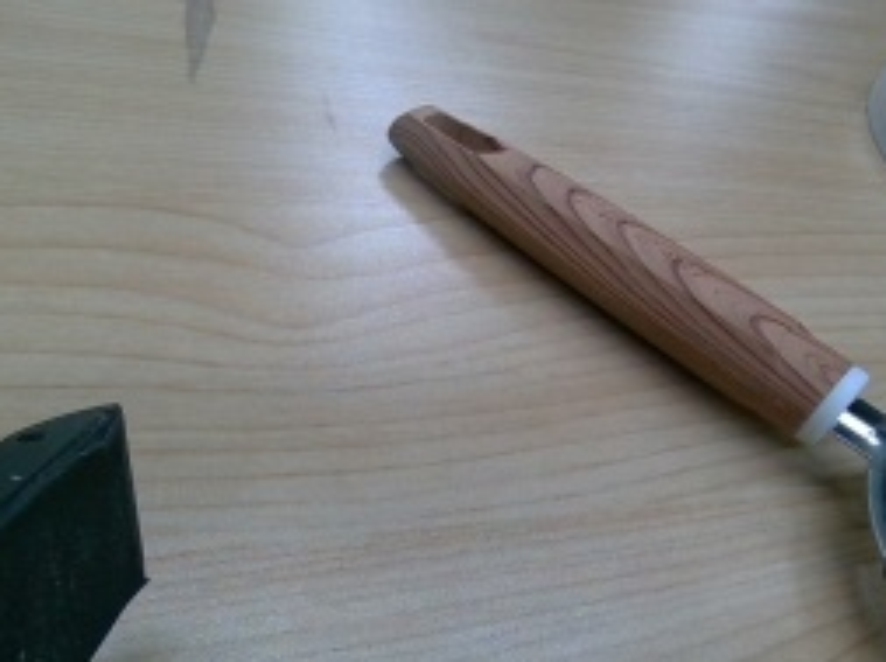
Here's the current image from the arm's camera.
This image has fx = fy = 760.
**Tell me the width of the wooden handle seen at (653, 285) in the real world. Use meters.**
My estimate is 0.019 meters.

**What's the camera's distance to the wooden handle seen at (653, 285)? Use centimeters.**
Depth: 15.7 centimeters.

